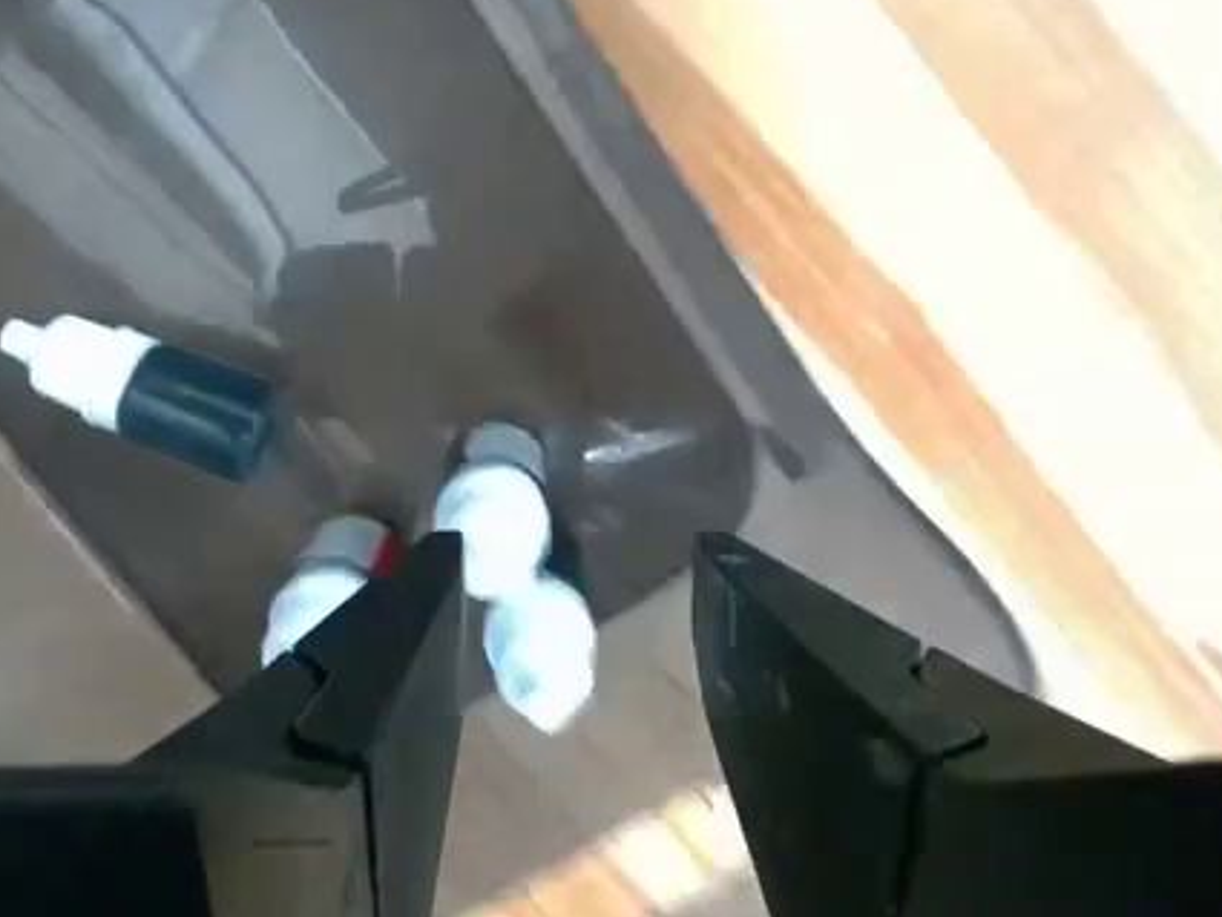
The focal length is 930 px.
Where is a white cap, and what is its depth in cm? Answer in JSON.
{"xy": [76, 352], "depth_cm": 15.8}
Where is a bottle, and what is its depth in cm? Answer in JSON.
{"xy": [153, 392], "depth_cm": 15.7}
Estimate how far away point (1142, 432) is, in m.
0.170
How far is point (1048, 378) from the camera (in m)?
0.168
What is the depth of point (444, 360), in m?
0.173
